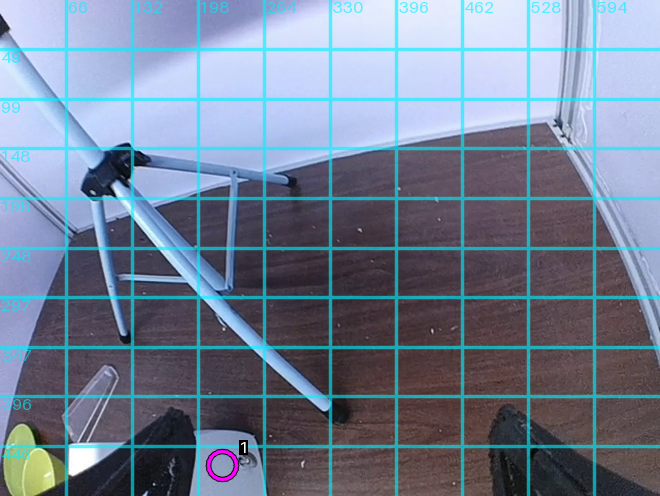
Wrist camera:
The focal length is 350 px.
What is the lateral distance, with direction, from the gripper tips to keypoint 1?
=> left by 4 inches
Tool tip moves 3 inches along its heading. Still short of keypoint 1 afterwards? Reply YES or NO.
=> YES
